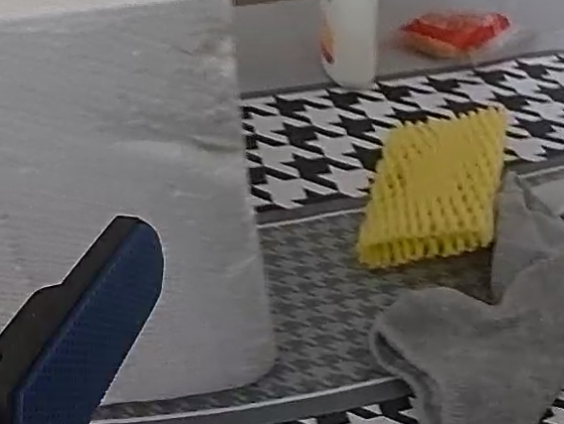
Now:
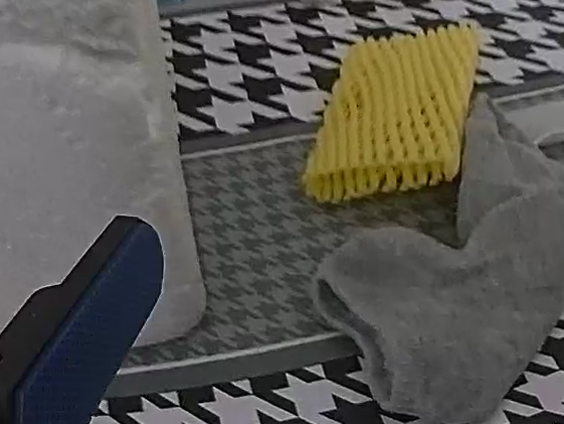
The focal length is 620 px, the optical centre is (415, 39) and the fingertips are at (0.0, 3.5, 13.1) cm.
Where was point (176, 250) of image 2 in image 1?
[257, 308]
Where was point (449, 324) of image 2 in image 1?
[487, 367]
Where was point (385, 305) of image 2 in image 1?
[433, 352]
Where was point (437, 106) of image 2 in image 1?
[472, 183]
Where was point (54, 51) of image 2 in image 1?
[175, 147]
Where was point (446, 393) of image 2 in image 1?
[486, 423]
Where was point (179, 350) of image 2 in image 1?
[252, 394]
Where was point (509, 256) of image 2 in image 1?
[537, 310]
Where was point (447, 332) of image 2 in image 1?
[485, 373]
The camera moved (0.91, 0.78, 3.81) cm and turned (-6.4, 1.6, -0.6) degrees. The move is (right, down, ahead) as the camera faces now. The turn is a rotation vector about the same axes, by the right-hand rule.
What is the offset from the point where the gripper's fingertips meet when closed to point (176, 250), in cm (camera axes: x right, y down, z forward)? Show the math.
Same point in image 1: (257, 308)
Lens distortion: too large to triangulate
Depth by eye ≈ 16.1 cm
Right of the camera ≈ -6.8 cm
Down from the camera ≈ 6.0 cm
Offset = (right, down, depth) - fingertips = (-6.8, 6.0, 16.1) - (0.0, 3.5, 13.1) = (-6.8, 2.5, 3.0) cm
Between the fingers? no
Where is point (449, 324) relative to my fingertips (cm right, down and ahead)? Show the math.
Same point in image 1: (487, 367)
Lens distortion: too large to triangulate
Depth by eye ≈ 18.0 cm
Right of the camera ≈ 1.1 cm
Down from the camera ≈ 8.9 cm
Offset = (right, down, depth) - fingertips = (1.1, 8.9, 18.0) - (0.0, 3.5, 13.1) = (1.1, 5.4, 4.9) cm
Between the fingers? no
